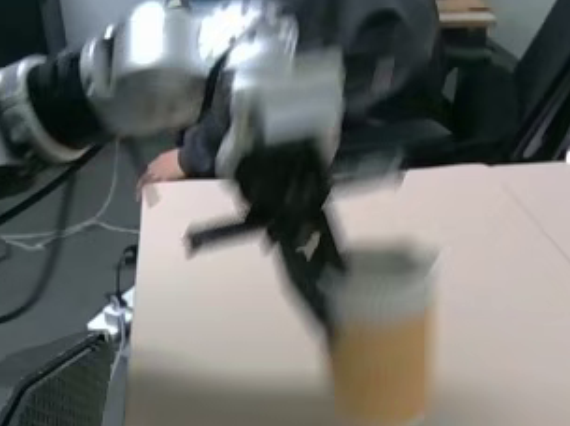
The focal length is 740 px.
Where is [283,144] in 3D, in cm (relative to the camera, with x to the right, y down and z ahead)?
(-0.1, -3.2, 36.2)

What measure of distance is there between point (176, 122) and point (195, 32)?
0.170 ft

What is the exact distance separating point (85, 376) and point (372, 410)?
0.336 meters

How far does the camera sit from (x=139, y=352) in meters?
0.557

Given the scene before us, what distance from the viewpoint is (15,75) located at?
46.2cm

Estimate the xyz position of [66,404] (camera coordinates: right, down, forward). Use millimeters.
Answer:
(-25, 22, 83)

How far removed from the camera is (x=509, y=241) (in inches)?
27.85

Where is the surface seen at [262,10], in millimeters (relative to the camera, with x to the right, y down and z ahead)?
(-13, -113, 426)

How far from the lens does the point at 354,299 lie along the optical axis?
14.89 inches

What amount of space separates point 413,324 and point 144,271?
1.126 feet

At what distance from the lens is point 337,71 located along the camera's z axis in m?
0.335

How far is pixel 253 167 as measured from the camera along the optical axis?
0.371 m

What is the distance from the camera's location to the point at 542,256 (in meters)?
0.681

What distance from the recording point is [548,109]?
1311mm

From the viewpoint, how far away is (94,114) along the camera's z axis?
1.475ft
